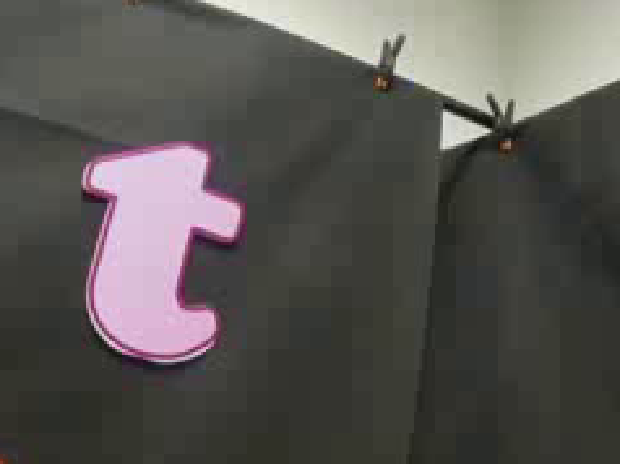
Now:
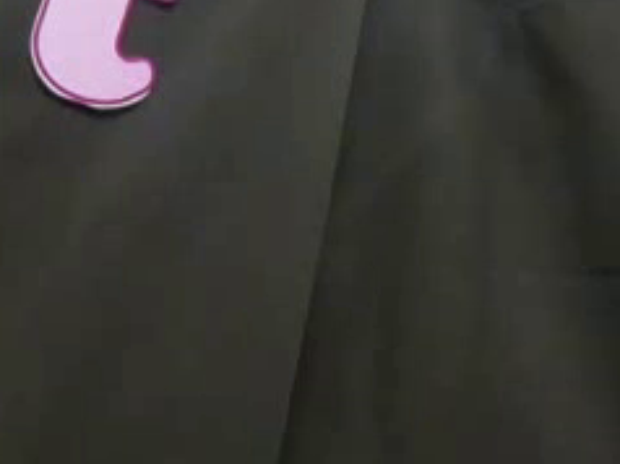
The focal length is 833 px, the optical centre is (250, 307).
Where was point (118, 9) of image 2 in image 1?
[176, 254]
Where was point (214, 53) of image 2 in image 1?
[279, 295]
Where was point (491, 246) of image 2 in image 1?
out of view
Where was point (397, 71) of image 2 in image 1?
[474, 292]
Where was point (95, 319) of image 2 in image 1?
out of view
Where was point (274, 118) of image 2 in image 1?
[350, 353]
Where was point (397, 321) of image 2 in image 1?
out of view
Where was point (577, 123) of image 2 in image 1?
out of view
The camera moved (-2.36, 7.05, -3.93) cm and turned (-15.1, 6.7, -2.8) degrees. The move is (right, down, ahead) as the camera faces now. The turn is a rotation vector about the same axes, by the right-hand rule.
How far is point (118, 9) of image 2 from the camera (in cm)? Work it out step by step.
In image 1: (176, 254)
Lens distortion: too large to triangulate
Depth by eye: about 85.1 cm
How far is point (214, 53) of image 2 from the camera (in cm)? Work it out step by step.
In image 1: (279, 295)
Lens distortion: too large to triangulate
Depth by eye: about 93.9 cm
